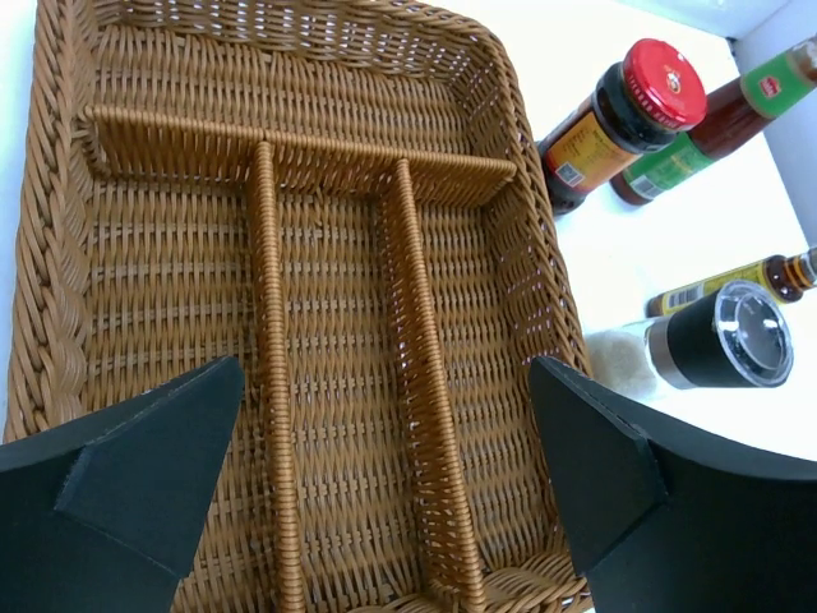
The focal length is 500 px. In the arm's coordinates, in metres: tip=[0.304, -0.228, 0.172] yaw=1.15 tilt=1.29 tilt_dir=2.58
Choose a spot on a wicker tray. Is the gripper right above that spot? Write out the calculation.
Wicker tray: at (296, 188)
Where the gripper would land: (281, 433)
Error right in the picture ≈ -0.006 m, after correcting for the viewing angle (in raw pixels, the point is right of the landing spot)
Error up in the picture ≈ 0.152 m
Picture right, in the arm's axes = (cos(yaw), sin(yaw)) = (cos(1.15), sin(1.15)) = (0.408, 0.913)
Picture up, in the arm's axes = (-sin(yaw), cos(yaw)) = (-0.913, 0.408)
Move = error right × picture right + error up × picture up = -0.006 × (0.408, 0.913) + 0.152 × (-0.913, 0.408) = (-0.141, 0.057) m
Goal = tip + move = (0.304, -0.228) + (-0.141, 0.057) = (0.163, -0.171) m
Distance to move = √((-0.141)² + 0.057²) = 0.152 m
Lined up (within 0.02 m)? 0.152 ≥ 0.02, so no
